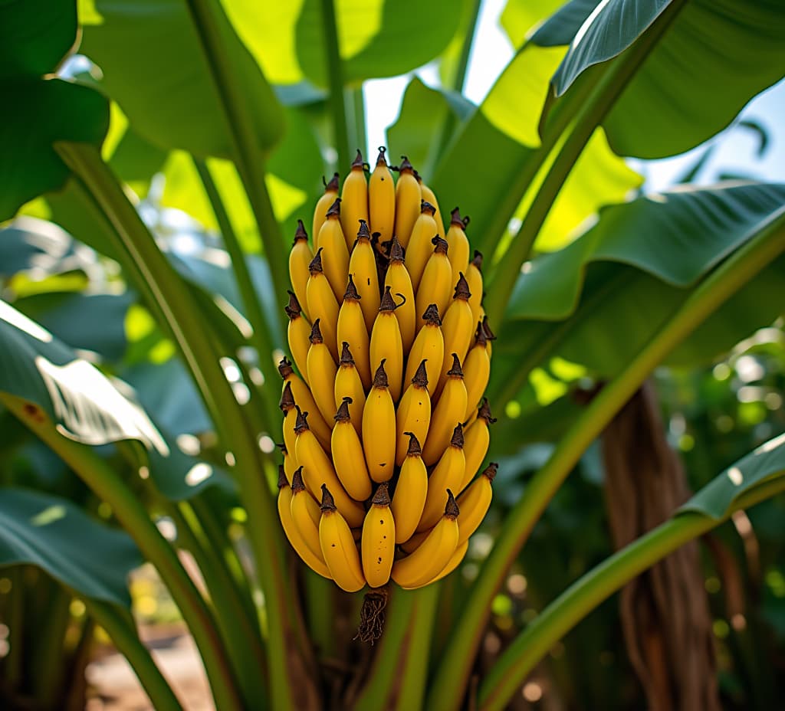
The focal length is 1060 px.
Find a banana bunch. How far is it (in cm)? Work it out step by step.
Position in the image: (385, 386)
Edges: (385, 151), (385, 584)
Span in the image = 584 - 151 = 433 px
Real span ≈ 54.3 cm
Distance = focal length × real span / span in the image = 1060 × 54.3 / 433 = 132.9 cm
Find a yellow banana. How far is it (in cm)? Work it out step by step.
Position in the image: (323, 473)
Edges: (297, 408), (357, 525)
Span in the image = √((357 - 297)² + (525 - 408)²) = 131 px
Real span ≈ 16.3 cm
Distance = focal length × real span / span in the image = 1060 × 16.3 / 131 = 131.9 cm
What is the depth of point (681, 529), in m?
1.71
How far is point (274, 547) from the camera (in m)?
1.80
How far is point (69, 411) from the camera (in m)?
1.58
